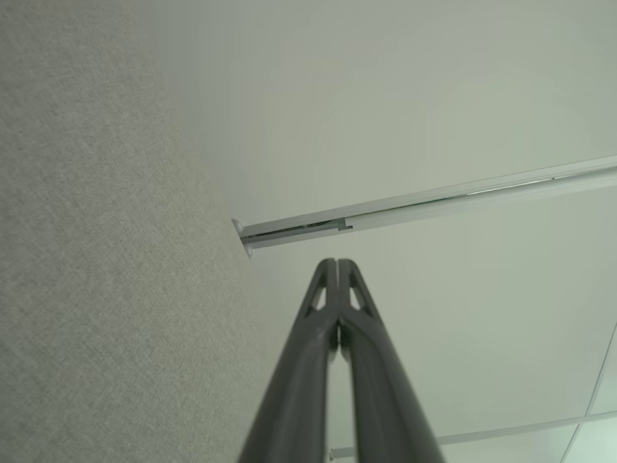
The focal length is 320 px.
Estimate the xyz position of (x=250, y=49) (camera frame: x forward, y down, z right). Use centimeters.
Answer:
(61.5, -34.3, -10.6)

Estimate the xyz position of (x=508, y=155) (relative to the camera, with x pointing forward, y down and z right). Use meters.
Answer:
(0.675, -0.177, 0.460)

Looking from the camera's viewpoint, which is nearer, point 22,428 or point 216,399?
point 22,428

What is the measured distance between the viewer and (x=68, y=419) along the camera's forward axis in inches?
6.26

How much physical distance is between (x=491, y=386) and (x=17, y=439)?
1.278 metres

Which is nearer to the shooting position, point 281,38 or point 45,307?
point 45,307

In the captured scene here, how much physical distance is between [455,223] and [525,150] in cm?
22.6

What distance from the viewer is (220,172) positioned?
73.2 cm

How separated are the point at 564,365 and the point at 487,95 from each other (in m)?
0.981

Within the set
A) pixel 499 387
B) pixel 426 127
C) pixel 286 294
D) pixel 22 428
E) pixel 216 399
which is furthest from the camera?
pixel 499 387

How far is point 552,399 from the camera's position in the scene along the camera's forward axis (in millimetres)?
1022

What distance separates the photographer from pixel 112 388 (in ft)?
0.610

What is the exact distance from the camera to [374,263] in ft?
2.710

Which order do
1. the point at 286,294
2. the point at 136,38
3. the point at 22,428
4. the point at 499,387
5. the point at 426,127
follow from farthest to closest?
the point at 499,387, the point at 286,294, the point at 426,127, the point at 136,38, the point at 22,428

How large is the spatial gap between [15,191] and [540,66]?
80.9 centimetres

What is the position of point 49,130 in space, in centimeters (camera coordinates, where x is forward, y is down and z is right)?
(19.0, -5.7, -14.6)

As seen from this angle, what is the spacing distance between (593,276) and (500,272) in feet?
0.942

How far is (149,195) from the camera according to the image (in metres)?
0.263

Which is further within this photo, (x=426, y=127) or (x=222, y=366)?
(x=426, y=127)

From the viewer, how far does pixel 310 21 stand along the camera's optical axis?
0.586 meters

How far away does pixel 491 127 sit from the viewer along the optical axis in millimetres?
650

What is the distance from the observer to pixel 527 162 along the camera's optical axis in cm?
67.9

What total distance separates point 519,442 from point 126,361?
5.157ft
